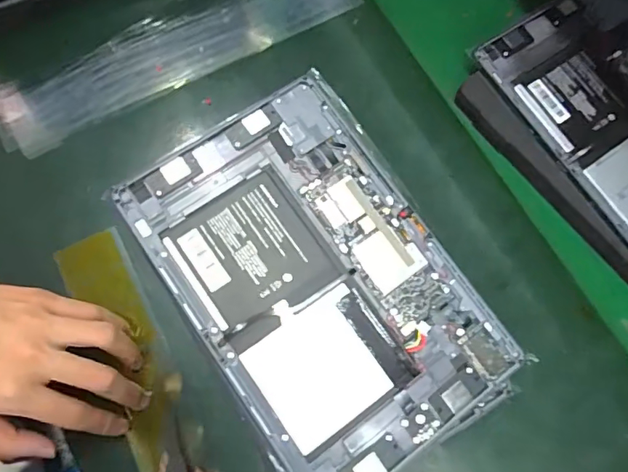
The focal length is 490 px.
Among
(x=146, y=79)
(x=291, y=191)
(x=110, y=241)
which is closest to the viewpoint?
(x=291, y=191)

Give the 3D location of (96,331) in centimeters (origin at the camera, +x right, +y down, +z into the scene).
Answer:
(-13.9, 6.1, 32.5)

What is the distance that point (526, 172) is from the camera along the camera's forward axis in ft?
1.384

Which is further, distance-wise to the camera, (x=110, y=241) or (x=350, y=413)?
(x=110, y=241)

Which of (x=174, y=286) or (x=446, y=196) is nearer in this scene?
(x=174, y=286)

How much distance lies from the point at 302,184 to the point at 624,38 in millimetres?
346

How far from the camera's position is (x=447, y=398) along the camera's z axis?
322mm

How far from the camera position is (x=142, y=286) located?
389mm

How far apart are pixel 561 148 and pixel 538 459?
249 mm

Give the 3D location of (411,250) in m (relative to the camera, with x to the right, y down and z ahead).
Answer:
(0.069, 0.010, 0.345)

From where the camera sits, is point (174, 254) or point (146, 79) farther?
point (146, 79)

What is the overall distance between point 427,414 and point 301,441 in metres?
0.083

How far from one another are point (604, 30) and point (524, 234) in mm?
217

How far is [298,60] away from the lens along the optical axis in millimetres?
435

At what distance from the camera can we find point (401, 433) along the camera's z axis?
1.038 ft

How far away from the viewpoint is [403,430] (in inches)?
12.48

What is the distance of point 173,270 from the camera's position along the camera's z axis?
1.082ft

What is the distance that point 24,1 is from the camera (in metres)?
0.415

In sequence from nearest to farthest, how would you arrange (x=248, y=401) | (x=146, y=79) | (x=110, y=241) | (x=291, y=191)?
(x=248, y=401)
(x=291, y=191)
(x=110, y=241)
(x=146, y=79)

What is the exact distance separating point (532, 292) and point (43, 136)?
16.70 inches

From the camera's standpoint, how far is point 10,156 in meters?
0.417

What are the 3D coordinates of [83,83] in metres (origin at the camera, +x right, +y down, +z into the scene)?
(-0.196, -0.131, 0.426)

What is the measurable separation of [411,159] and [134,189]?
0.221 meters
